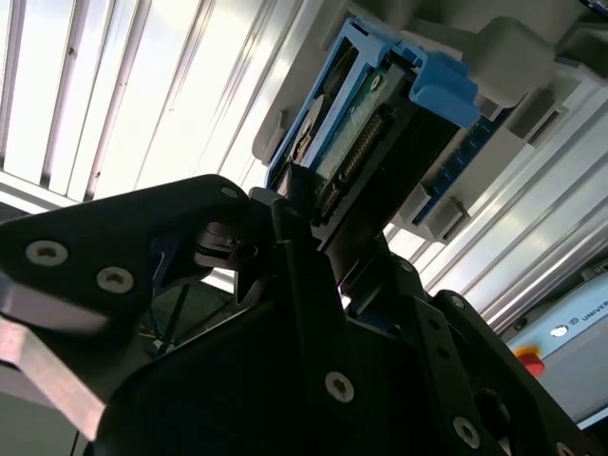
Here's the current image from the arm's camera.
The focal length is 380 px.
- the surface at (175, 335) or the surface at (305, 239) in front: surface at (305, 239)
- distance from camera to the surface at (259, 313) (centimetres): 8.3
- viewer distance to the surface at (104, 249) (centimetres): 7.3
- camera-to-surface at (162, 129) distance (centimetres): 32.6
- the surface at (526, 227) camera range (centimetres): 38.0
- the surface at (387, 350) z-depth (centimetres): 8.7
